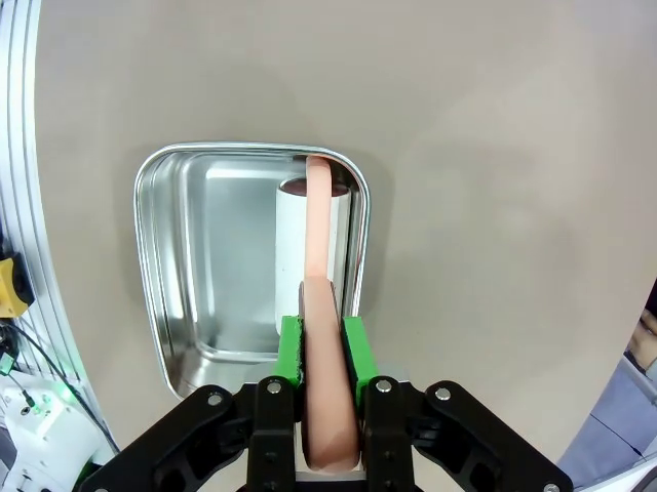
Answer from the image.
Prompt: Measure how far the spot at pixel <87, 360> and the spot at pixel <353, 152> are from each other. Answer in mm. A rough figure will do.
Response: 304 mm

Prompt: Depth of the spot at pixel <523, 25> from the viewer? Answer in mm. A rough figure will do.
Response: 204 mm

Prompt: Would you say the spot at pixel <87, 360> is behind the spot at pixel <597, 456>, depth-wise, from the camera's view? Yes or no?
Response: No

Prompt: I'm trying to figure out how much farther back the spot at pixel <33, 343> is than the spot at pixel <442, 106>. Any idea? Answer in mm. A rough figure will do.
Response: 213 mm

